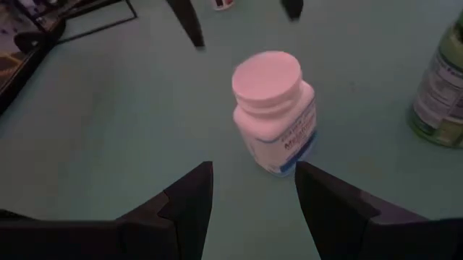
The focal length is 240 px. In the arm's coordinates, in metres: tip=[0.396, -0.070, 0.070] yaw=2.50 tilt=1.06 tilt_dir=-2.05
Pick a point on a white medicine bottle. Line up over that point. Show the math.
White medicine bottle: at (275, 112)
Going straight down, the gripper lands at: (278, 225)
Offset right in the image ≈ 0.014 m
Offset up in the image ≈ 0.035 m
Image right, in the arm's axes = (cos(yaw), sin(yaw)) = (cos(2.50), sin(2.50)) = (-0.801, 0.598)
Image up, in the arm's axes = (-sin(yaw), cos(yaw)) = (-0.598, -0.801)
Move = offset right · image right + offset up · image up = 0.014 · (-0.801, 0.598) + 0.035 · (-0.598, -0.801) = (-0.032, -0.020) m
New position = tip + move = (0.396, -0.070) + (-0.032, -0.020) = (0.364, -0.090) m
Length of the move = √((-0.032)² + (-0.020)²) = 0.038 m
Lined up already (within 0.02 m)? 0.038 ≥ 0.02, so no
